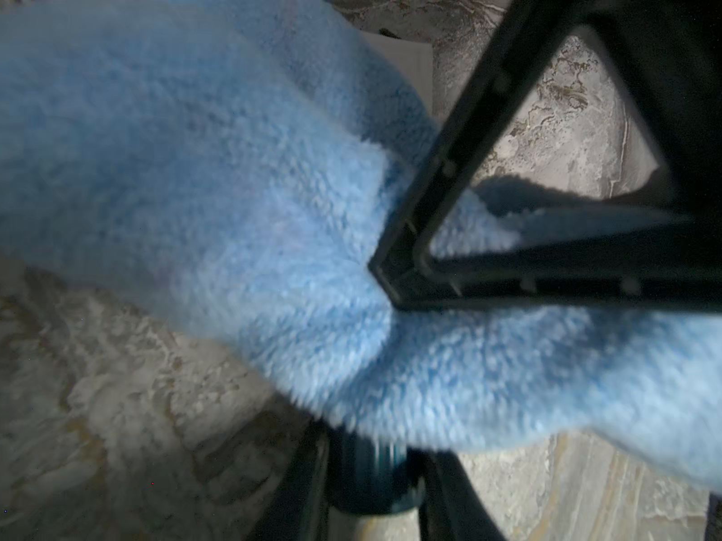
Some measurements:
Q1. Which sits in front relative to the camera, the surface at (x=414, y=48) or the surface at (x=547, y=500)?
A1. The surface at (x=547, y=500)

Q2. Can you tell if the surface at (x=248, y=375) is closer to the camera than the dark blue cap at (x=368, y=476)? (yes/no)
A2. No

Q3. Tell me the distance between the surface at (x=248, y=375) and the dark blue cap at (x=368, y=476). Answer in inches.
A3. 1.9 inches

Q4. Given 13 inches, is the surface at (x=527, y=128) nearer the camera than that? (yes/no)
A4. Yes

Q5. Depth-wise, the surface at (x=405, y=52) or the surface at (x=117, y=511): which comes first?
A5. The surface at (x=117, y=511)

